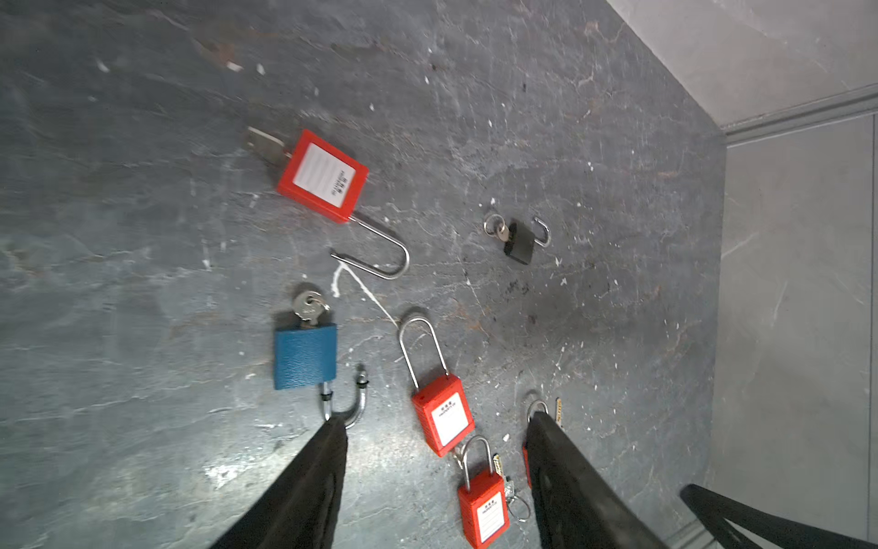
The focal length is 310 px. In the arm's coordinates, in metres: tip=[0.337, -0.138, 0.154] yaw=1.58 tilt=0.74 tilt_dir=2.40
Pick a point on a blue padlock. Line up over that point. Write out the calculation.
Blue padlock: pixel (305, 356)
Spot straight below the gripper: (331, 352)
Error right in the image ≈ -0.016 m
Error up in the image ≈ 0.000 m
Image right, in the arm's axes = (cos(yaw), sin(yaw)) = (cos(1.58), sin(1.58)) = (-0.009, 1.000)
Image up, in the arm's axes = (-sin(yaw), cos(yaw)) = (-1.000, -0.009)
Move = error right × image right + error up × image up = -0.016 × (-0.009, 1.000) + 0.000 × (-1.000, -0.009) = (0.000, -0.016) m
New position = tip + move = (0.337, -0.138) + (0.000, -0.016) = (0.337, -0.154) m
Length of the move = √(0.000² + (-0.016)²) = 0.016 m
Lined up to begin with (within 0.02 m)? 0.016 < 0.02, so yes
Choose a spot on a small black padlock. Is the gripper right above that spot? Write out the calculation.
Small black padlock: pixel (520, 242)
Spot straight below the gripper: (331, 352)
Error right in the image ≈ 0.178 m
Error up in the image ≈ 0.076 m
Image right, in the arm's axes = (cos(yaw), sin(yaw)) = (cos(1.58), sin(1.58)) = (-0.009, 1.000)
Image up, in the arm's axes = (-sin(yaw), cos(yaw)) = (-1.000, -0.009)
Move = error right × image right + error up × image up = 0.178 × (-0.009, 1.000) + 0.076 × (-1.000, -0.009) = (-0.078, 0.177) m
New position = tip + move = (0.337, -0.138) + (-0.078, 0.177) = (0.259, 0.039) m
Length of the move = √((-0.078)² + 0.177²) = 0.193 m
Lined up (within 0.02 m)? 0.193 ≥ 0.02, so no
